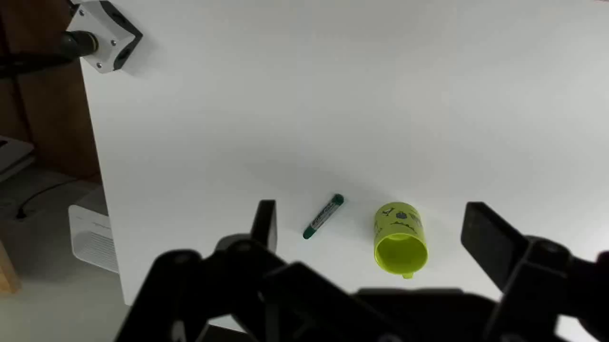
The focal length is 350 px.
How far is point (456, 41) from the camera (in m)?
0.493
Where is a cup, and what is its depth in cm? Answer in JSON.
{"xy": [400, 247], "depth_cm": 63.9}
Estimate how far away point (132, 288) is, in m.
0.866
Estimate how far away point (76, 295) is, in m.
1.152
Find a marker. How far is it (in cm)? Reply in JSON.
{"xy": [337, 201], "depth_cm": 63.0}
